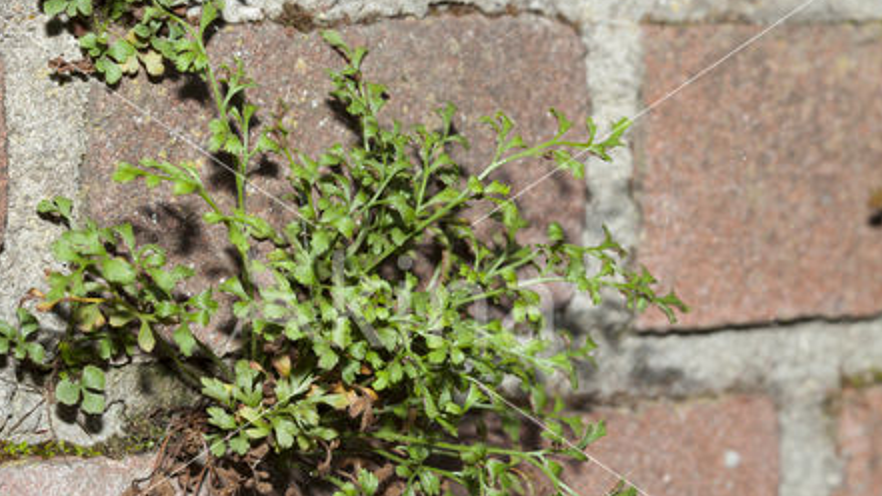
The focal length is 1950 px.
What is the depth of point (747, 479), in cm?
43.7
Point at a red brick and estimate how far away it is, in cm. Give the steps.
Position in the image: (305, 89)
Edge pixels: (85, 165), (581, 73)
Size in pixels = √((581 - 85)² + (165 - 73)²) = 504 px
Physical size ≈ 10.2 cm
Distance = focal length · physical size / size in pixels = 1950 · 10.2 / 504 = 39.5 cm
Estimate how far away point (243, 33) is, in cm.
38.3
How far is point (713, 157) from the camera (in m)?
0.426
